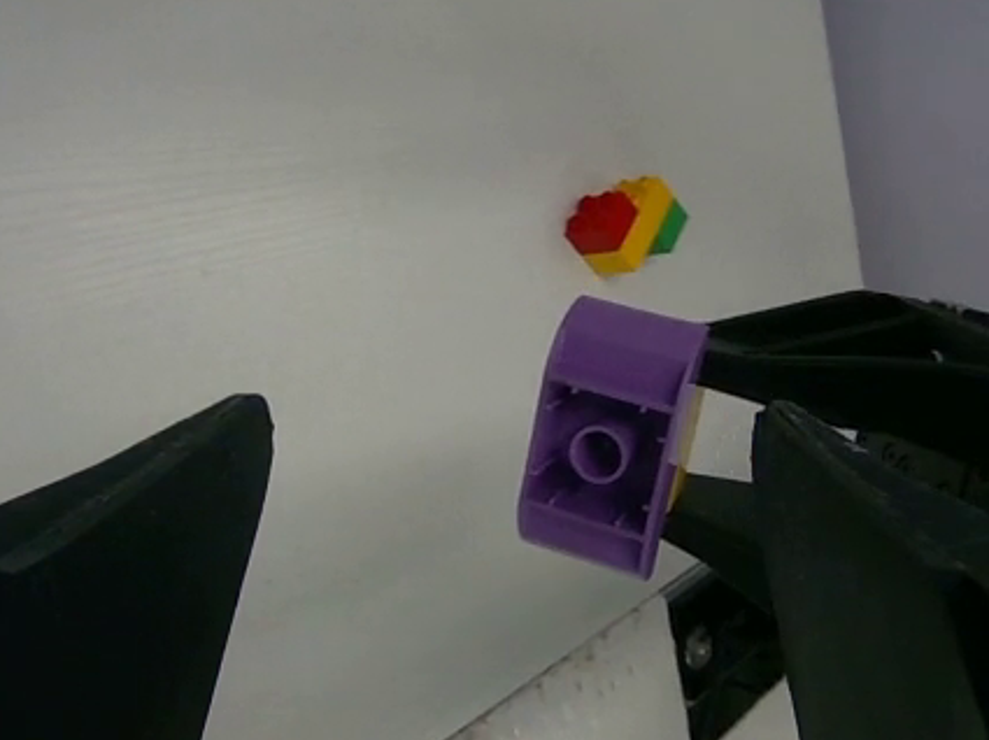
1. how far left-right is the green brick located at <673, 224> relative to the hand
Approximately 8.8 cm to the right.
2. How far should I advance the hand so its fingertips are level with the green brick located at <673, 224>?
Roughly 32.4 cm.
